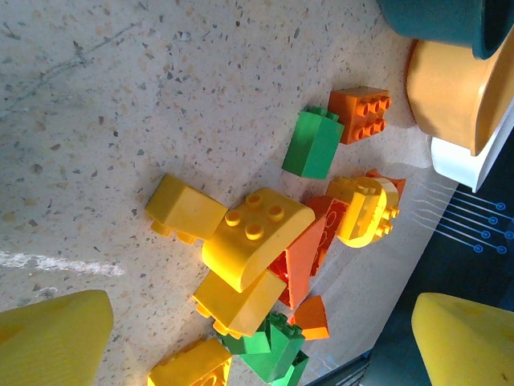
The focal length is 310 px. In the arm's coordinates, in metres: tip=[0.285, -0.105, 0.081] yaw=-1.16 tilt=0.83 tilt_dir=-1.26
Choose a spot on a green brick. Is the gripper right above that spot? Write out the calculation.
Green brick: pixel (318, 132)
Where the gripper would land: (150, 220)
Error right in the image ≈ 0.107 m
Error up in the image ≈ 0.011 m
Image right, in the arm's axes = (cos(yaw), sin(yaw)) = (cos(-1.16), sin(-1.16)) = (0.399, -0.917)
Image up, in the arm's axes = (-sin(yaw), cos(yaw)) = (0.917, 0.399)
Move = error right * image right + error up * image up = 0.107 * (0.399, -0.917) + 0.011 * (0.917, 0.399) = (0.053, -0.094) m
Goal = tip + move = (0.285, -0.105) + (0.053, -0.094) = (0.338, -0.199) m
Distance to move = sqrt(0.053^2 + (-0.094)^2) = 0.108 m
Lined up (within 0.02 m)? 0.108 >= 0.02, so no
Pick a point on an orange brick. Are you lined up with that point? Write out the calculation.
Orange brick: pixel (359, 106)
Where the gripper would land: (150, 220)
Error right in the image ≈ 0.142 m
Error up in the image ≈ 0.021 m
Image right, in the arm's axes = (cos(yaw), sin(yaw)) = (cos(-1.16), sin(-1.16)) = (0.399, -0.917)
Image up, in the arm's axes = (-sin(yaw), cos(yaw)) = (0.917, 0.399)
Move = error right * image right + error up * image up = 0.142 * (0.399, -0.917) + 0.021 * (0.917, 0.399) = (0.076, -0.122) m
Goal = tip + move = (0.285, -0.105) + (0.076, -0.122) = (0.361, -0.227) m
Distance to move = sqrt(0.076^2 + (-0.122)^2) = 0.144 m
Lined up (within 0.02 m)? 0.144 >= 0.02, so no
